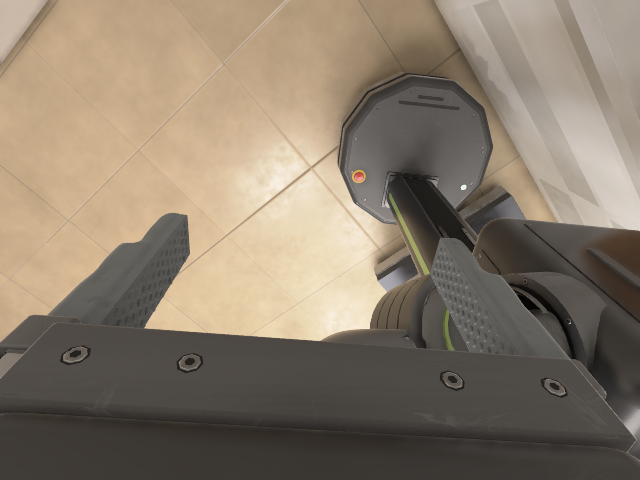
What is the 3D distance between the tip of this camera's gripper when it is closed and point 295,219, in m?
1.47

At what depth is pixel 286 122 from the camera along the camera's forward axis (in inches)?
56.22

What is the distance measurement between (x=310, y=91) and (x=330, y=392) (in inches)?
56.59

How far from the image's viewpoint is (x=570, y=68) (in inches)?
30.60

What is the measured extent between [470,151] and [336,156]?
1.698 ft

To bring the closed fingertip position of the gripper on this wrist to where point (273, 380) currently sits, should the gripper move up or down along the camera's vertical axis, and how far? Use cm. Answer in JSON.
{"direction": "down", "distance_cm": 2.3}

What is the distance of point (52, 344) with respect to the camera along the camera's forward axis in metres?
0.07

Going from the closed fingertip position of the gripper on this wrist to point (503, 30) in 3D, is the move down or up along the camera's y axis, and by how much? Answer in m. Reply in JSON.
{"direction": "up", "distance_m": 0.543}

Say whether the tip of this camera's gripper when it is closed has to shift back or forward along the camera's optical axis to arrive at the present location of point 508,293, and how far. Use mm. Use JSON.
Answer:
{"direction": "back", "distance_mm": 39}

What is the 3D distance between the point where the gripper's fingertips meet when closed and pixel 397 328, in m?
0.14

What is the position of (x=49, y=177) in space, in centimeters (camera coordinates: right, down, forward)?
(-114.7, -26.5, 153.6)

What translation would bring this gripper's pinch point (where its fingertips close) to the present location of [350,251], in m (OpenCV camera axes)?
(0.145, 0.051, 1.533)

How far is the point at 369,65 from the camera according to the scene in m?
1.33

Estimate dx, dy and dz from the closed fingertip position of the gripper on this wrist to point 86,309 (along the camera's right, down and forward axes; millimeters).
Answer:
(-59, 16, -68)

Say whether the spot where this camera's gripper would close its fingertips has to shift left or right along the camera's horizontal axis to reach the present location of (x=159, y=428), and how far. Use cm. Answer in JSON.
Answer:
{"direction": "left", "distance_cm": 2.2}

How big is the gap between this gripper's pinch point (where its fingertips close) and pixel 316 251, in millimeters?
1534

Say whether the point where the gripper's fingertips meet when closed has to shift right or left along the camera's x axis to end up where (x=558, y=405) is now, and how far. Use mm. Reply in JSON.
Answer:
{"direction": "right", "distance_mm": 47}

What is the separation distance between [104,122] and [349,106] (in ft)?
3.17

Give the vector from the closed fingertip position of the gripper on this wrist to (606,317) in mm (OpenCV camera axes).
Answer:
(216, 55, 106)

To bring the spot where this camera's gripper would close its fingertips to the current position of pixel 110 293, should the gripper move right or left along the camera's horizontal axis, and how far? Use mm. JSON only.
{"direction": "left", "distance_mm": 57}
